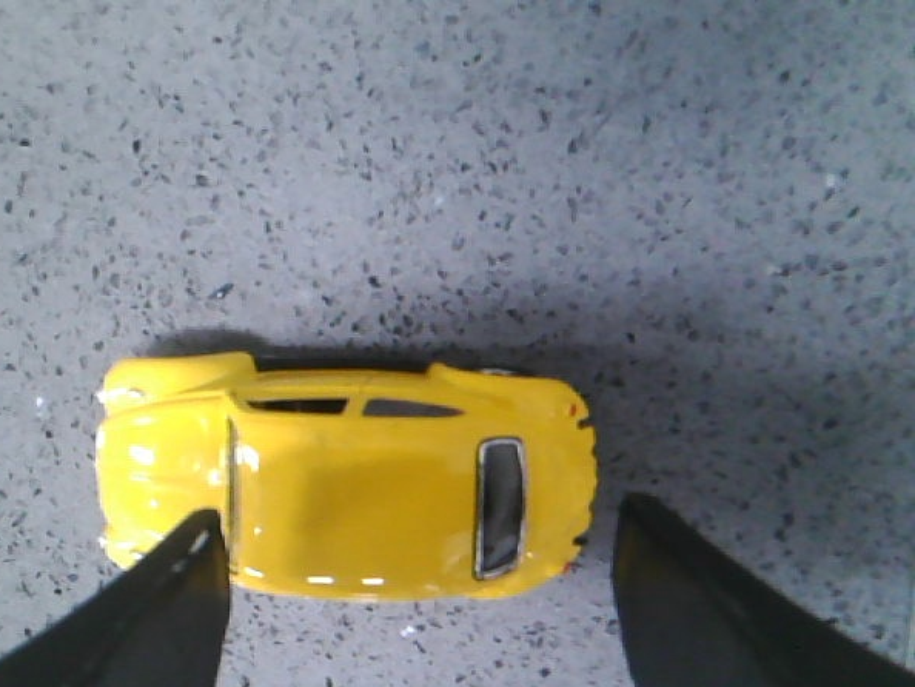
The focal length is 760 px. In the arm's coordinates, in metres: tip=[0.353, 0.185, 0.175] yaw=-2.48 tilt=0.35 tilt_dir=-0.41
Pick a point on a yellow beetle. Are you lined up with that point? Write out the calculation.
Yellow beetle: pixel (441, 481)
Spot straight below the gripper: (454, 522)
Error right in the image ≈ -0.003 m
Error up in the image ≈ 0.007 m
Image right, in the arm's axes = (cos(yaw), sin(yaw)) = (cos(-2.48), sin(-2.48)) = (-0.789, -0.614)
Image up, in the arm's axes = (-sin(yaw), cos(yaw)) = (0.614, -0.789)
Move = error right · image right + error up · image up = -0.003 · (-0.789, -0.614) + 0.007 · (0.614, -0.789) = (0.007, -0.004) m
Target = tip + move = (0.353, 0.185) + (0.007, -0.004) = (0.360, 0.181) m
Length of the move = √(0.007² + (-0.004)²) = 0.008 m
Lined up (within 0.02 m)? 0.008 < 0.02, so yes
